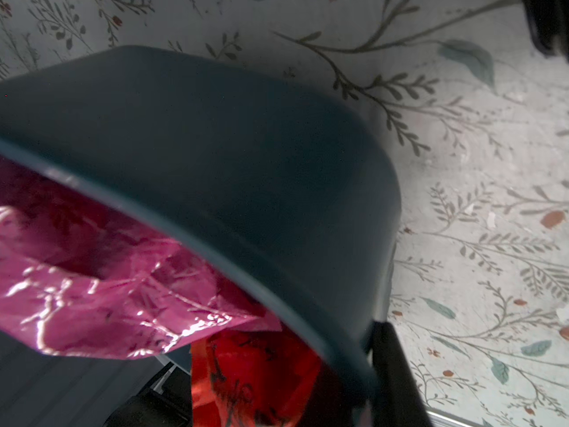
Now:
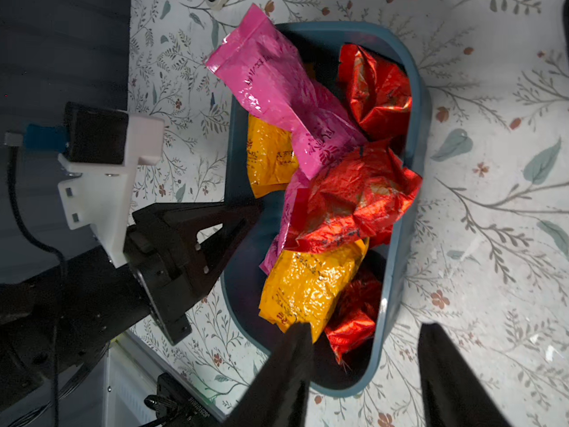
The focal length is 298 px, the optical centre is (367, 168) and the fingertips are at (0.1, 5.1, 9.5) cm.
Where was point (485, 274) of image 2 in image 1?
[389, 152]
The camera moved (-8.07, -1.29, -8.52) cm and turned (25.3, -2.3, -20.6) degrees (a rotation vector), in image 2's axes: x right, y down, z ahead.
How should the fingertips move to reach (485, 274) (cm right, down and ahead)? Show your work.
Match in image 1: (389, 152)
Lens distortion: small
With the camera's turn undone = (389, 152) rotated by (-25.3, 2.3, 20.6) degrees = (383, 299)
Parallax in x = 383 - 485 = -102 px
Pixels from centre = 383 - 367 = 16 px
Depth = (focal length × move right - pixels from centre × move ahead) / parallax = (298 × (-8.07) - 16 × (-8.52)) / (-102) = (-2404.86 - (-136.32)) / (-102) = -2268.54 / (-102) = 22.2 cm
Right of the camera ≈ 8.8 cm
Down from the camera ≈ 7.4 cm
From the fingertips = (right, down, depth) - fingertips = (8.8, 7.4, 22.2) - (0.1, 5.1, 9.5) = (8.7, 2.3, 12.7) cm
If I closed now, would that point be between the fingertips? no
